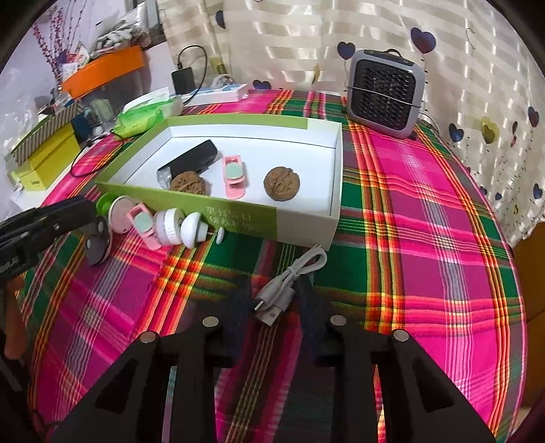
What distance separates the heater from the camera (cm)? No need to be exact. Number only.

22

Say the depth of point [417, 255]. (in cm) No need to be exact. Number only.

14

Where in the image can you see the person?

Not in the image

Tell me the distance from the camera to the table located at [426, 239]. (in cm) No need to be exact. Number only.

15

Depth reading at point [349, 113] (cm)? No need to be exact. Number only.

29

